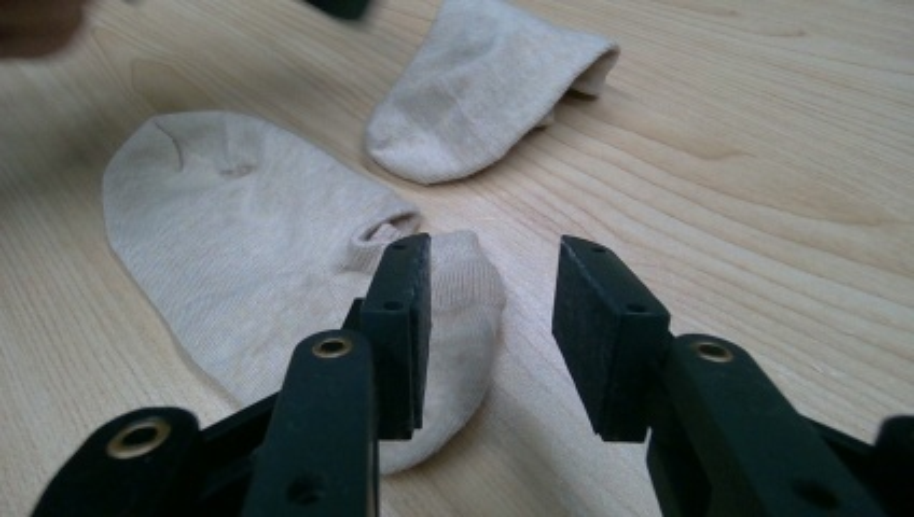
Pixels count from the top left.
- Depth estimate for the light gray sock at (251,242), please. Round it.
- about 17 centimetres
